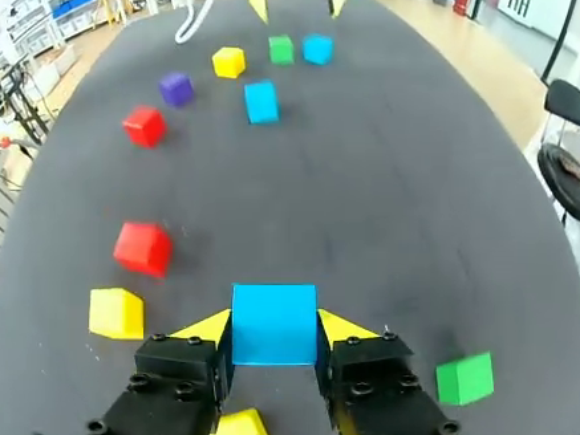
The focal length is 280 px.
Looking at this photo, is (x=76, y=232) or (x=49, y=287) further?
(x=76, y=232)

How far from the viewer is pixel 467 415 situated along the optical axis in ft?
0.45

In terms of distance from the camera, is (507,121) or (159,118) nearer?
(159,118)

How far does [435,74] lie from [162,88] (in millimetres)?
390

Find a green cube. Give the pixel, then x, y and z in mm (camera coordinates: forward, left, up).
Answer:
[465, 375], at (132, -112, -102)

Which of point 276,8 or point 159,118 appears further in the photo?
point 276,8

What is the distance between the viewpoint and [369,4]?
51.8 cm

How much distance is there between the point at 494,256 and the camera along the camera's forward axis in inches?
7.98

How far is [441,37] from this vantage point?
6.902 feet

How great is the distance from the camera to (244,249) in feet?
0.69

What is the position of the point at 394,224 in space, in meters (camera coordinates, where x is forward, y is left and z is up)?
(0.221, -0.087, -0.006)

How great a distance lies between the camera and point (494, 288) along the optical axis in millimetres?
188

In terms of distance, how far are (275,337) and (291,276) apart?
0.11 metres

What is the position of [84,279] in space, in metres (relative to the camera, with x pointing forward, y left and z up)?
(0.193, 0.179, -0.056)

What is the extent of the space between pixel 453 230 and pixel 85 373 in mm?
331

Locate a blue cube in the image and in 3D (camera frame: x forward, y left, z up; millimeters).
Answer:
(274, 322), at (90, 5, -36)

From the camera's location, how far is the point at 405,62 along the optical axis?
1.188 feet

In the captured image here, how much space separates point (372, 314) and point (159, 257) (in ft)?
0.53

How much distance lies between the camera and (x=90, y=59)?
2.11m
